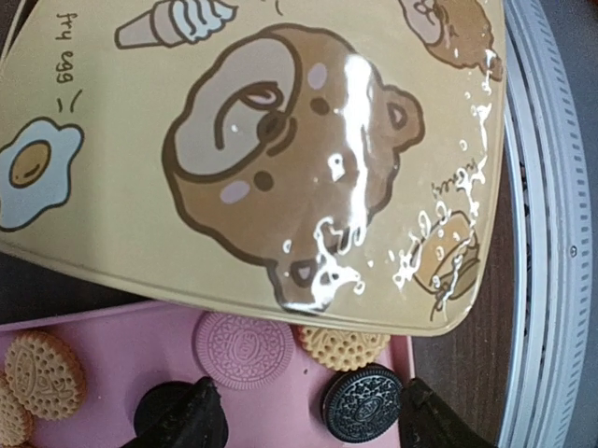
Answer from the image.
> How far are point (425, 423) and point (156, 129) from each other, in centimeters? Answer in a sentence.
The distance separating point (425, 423) and point (156, 129) is roughly 11.1 centimeters.
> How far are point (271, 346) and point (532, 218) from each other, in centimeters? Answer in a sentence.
The distance separating point (271, 346) and point (532, 218) is roughly 20.3 centimeters.
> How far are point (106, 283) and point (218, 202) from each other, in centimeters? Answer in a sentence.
The distance separating point (106, 283) and point (218, 202) is roughly 4.1 centimeters.
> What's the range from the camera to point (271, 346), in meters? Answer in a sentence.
The z-distance from the camera to point (271, 346) is 0.138 meters.
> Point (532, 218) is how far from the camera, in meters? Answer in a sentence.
The distance between the lens and point (532, 218) is 0.194 meters.
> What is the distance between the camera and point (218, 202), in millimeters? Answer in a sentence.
Relative to the camera, point (218, 202) sits at a depth of 84 millimeters.
